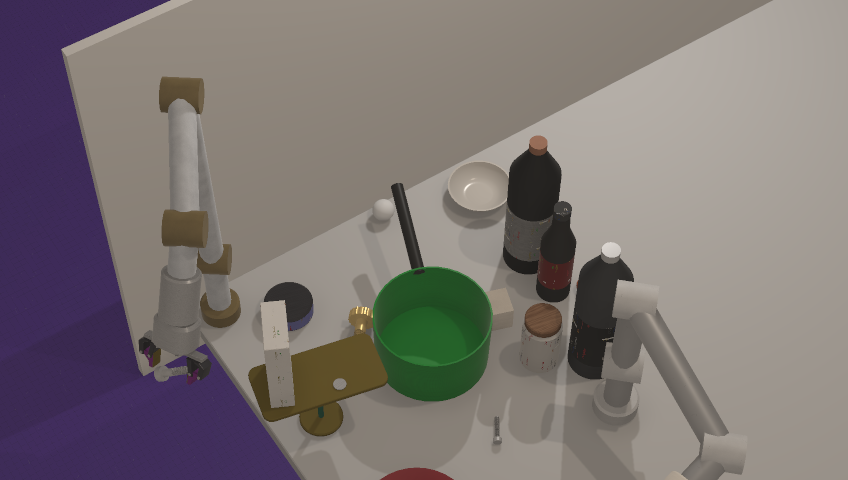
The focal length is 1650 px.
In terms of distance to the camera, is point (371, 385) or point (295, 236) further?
point (295, 236)

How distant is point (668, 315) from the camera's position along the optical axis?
2.869 meters

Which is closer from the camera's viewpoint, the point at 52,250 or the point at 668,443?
the point at 668,443

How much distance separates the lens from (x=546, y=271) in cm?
281.8

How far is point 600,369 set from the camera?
276.4 cm

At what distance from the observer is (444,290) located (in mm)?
2830

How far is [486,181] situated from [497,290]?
0.281 meters

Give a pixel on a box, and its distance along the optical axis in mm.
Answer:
(277, 353), 2473 mm

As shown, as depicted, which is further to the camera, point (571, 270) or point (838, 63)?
point (838, 63)

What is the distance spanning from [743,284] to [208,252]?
94.6 cm

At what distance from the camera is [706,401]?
2.441m

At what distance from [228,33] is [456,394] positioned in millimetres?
755

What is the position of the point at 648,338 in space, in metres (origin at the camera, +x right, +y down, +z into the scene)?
(0.336, 0.148, 2.467)

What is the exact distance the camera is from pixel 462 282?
9.157 ft

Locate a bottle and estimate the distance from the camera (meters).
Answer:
(530, 205), 2.760 meters

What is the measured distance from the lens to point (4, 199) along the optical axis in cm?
379.1

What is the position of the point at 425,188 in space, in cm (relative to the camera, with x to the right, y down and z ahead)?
(0.3, -9.5, 303.3)

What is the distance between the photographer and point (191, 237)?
2260 mm

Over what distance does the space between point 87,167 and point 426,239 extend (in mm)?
1201
